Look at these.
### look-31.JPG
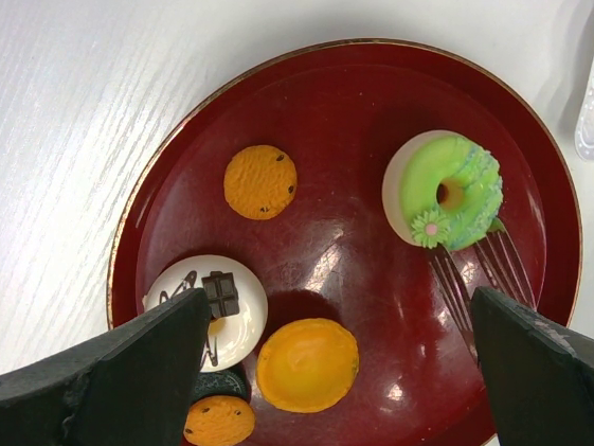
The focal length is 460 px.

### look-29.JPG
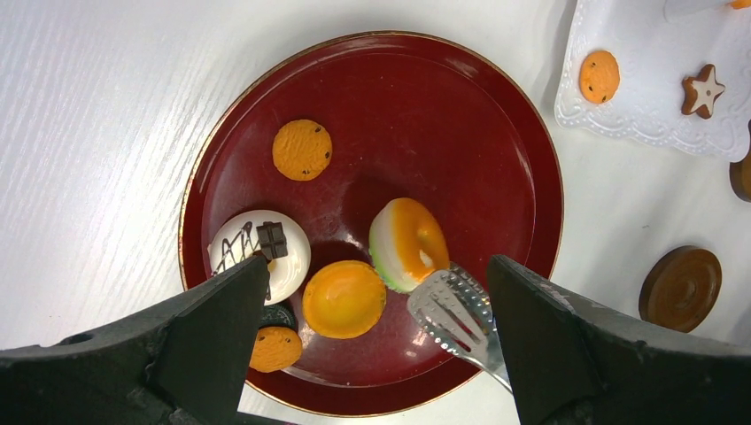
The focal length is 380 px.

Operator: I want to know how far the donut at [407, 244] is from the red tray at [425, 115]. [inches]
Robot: 4.2 inches
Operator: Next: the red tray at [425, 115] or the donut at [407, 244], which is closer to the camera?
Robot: the donut
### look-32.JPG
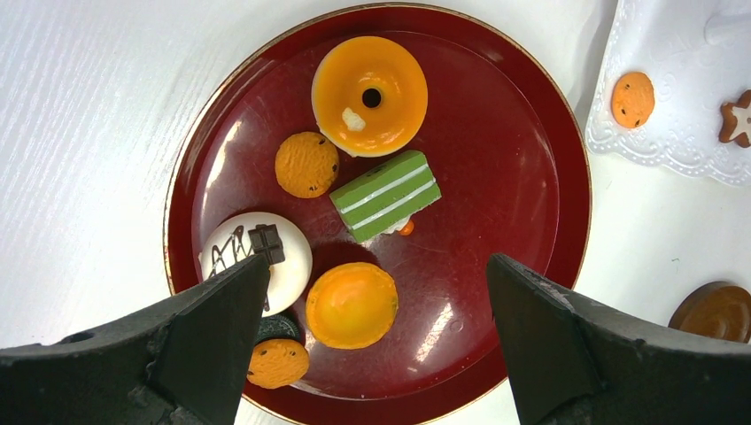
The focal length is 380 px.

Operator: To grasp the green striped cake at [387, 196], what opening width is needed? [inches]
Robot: 1.7 inches
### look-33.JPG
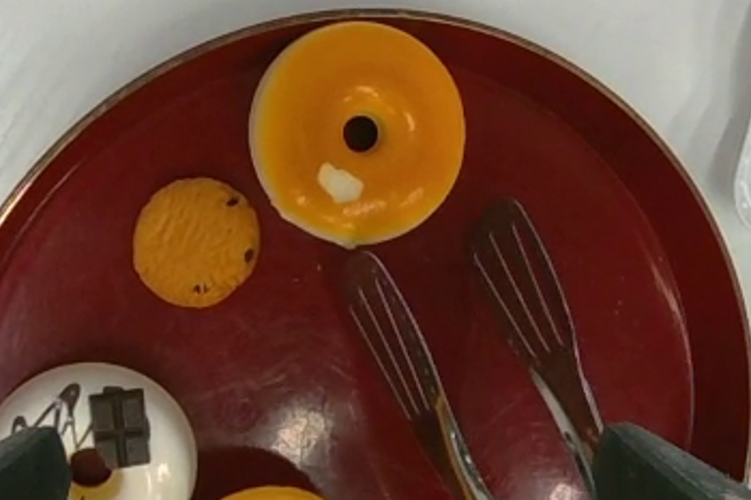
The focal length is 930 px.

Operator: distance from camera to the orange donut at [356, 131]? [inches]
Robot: 11.6 inches
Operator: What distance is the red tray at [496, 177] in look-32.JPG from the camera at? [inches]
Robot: 11.5 inches
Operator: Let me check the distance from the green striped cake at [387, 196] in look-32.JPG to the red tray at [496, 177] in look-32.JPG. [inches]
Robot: 3.9 inches
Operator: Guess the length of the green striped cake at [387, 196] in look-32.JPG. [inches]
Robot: 2.6 inches
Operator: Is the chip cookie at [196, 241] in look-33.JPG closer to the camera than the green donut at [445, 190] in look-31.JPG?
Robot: nope
